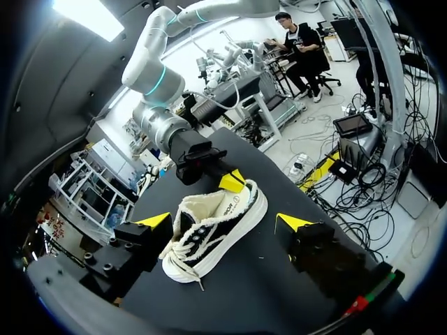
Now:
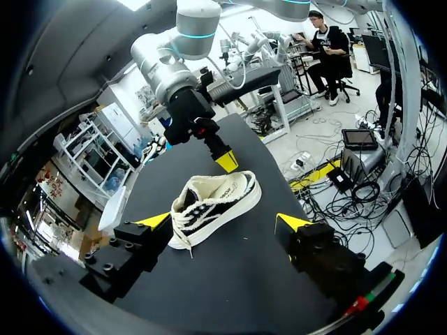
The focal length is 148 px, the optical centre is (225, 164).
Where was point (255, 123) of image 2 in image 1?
[245, 137]
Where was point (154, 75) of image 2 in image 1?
moved
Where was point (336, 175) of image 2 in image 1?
[338, 168]
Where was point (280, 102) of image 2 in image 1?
[266, 110]
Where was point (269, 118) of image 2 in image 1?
[258, 128]
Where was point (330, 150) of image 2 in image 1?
[326, 145]
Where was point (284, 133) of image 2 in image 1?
[276, 140]
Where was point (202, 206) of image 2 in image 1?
[201, 230]
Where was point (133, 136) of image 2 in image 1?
[126, 171]
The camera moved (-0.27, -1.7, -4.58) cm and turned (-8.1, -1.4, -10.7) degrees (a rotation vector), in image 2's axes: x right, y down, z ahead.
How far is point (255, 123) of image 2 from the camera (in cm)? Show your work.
In image 1: (245, 137)
Lens distortion: small
Corrected for the turn = (245, 137) rotated by (8.1, 1.4, 10.7) degrees = (256, 119)
Parallax in y = 119 - 123 = -4 px, too small to triangulate
Depth: about 192.3 cm
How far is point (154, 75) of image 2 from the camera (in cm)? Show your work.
In image 1: it moved, so can't triangulate
Depth: about 23.9 cm
